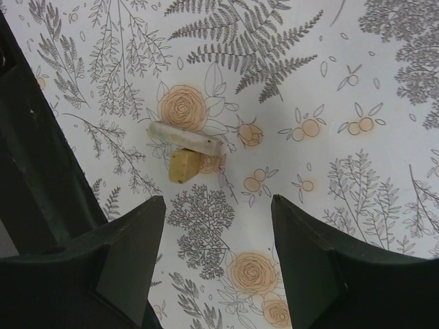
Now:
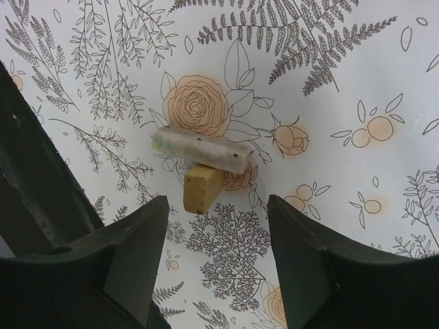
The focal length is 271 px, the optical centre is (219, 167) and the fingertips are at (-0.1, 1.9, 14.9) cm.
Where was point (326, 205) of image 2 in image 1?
[275, 185]
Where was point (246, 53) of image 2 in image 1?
[220, 72]
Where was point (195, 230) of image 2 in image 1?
[175, 207]
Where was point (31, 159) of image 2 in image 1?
[41, 146]
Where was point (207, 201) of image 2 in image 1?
[186, 175]
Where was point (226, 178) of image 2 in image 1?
[202, 163]
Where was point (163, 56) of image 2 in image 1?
[161, 70]
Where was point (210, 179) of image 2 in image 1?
[190, 158]
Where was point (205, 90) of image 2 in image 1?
[190, 96]
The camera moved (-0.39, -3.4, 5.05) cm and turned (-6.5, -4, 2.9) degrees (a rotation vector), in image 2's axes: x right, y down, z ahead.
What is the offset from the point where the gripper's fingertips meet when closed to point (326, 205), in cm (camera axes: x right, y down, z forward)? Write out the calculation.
Same point in image 1: (275, 185)
Lens distortion: small
Corrected for the turn = (275, 185) rotated by (6.5, 4, -2.9) degrees = (295, 151)
Parallax in y = 151 - 205 = -54 px
Pixels from centre = 151 - 167 = -16 px
Depth = (focal length * move down - pixels from centre * move ahead) / parallax = (271 * (-3.4) - (-16) * 5.05) / (-54) = (-921.4 - (-80.8)) / (-54) = -840.6 / (-54) = 15.6 cm
Right of the camera = (x - centre x) * depth / focal length = (326 - 219) * 15.6 / 271 = 6.2 cm
Down from the camera = (y - centre y) * depth / focal length = (205 - 167) * 15.6 / 271 = 2.2 cm
From the fingertips = (right, down, depth) - fingertips = (6.2, 2.2, 15.6) - (-0.1, 1.9, 14.9) = (6.3, 0.3, 0.7) cm
If I closed now, would that point be between the fingertips? no
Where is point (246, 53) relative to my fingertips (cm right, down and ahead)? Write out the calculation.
Same point in image 1: (220, 72)
Lens distortion: small
Corrected for the turn = (220, 72) rotated by (6.5, 4, -2.9) degrees = (234, 35)
Parallax in y = 35 - 53 = -18 px
Pixels from centre = 35 - 167 = -132 px
Depth = (focal length * move down - pixels from centre * move ahead) / parallax = (271 * (-3.4) - (-132) * 5.05) / (-18) = (-921.4 - (-666.6)) / (-18) = -254.8 / (-18) = 14.2 cm
Right of the camera = (x - centre x) * depth / focal length = (246 - 219) * 14.2 / 271 = 1.4 cm
Down from the camera = (y - centre y) * depth / focal length = (53 - 167) * 14.2 / 271 = -6.0 cm
From the fingertips = (right, down, depth) - fingertips = (1.4, -6.0, 14.2) - (-0.1, 1.9, 14.9) = (1.5, -7.9, -0.7) cm
If I closed now, would that point be between the fingertips? no
